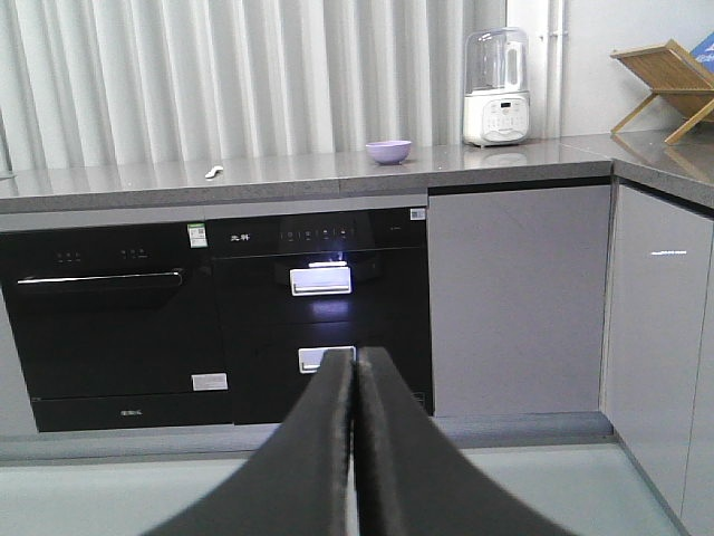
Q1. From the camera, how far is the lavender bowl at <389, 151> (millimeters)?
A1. 1525 millimeters.

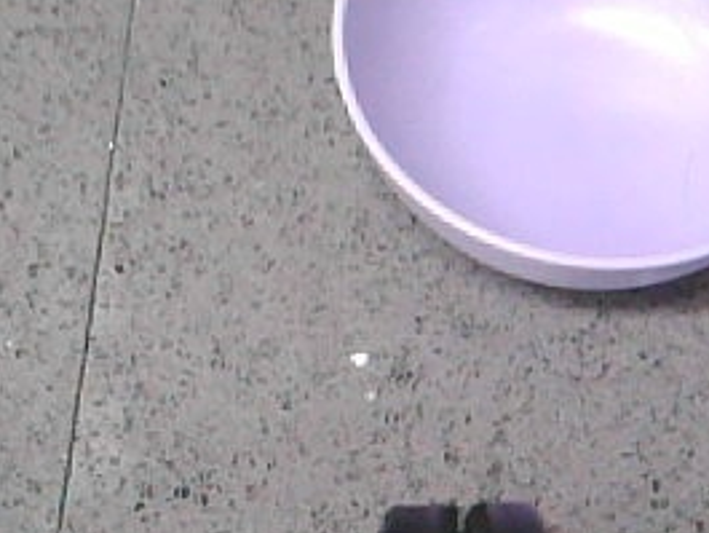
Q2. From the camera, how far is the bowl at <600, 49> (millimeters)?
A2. 374 millimeters.

